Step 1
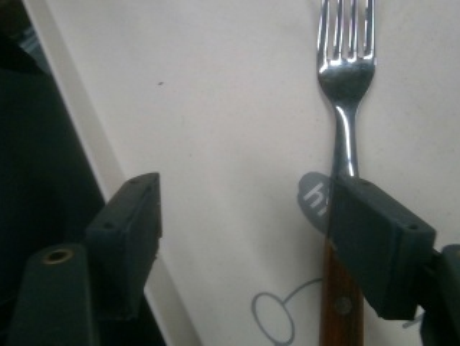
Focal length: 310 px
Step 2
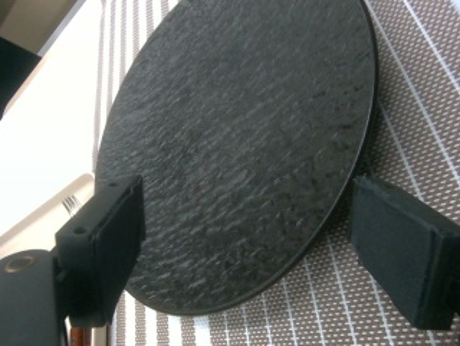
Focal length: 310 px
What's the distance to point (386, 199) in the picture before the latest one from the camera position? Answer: 8.2cm
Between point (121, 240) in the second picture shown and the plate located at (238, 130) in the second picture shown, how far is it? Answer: 11.1cm
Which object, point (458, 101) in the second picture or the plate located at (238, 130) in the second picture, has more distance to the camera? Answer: the plate located at (238, 130) in the second picture
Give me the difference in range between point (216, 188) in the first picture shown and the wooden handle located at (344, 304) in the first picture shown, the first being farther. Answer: 4.1cm
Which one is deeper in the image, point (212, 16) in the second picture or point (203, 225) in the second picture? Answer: point (212, 16) in the second picture
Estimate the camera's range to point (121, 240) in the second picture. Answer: 7.9cm
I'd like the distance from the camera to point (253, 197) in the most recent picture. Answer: 15.4cm
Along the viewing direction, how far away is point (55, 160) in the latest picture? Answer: 38.2cm
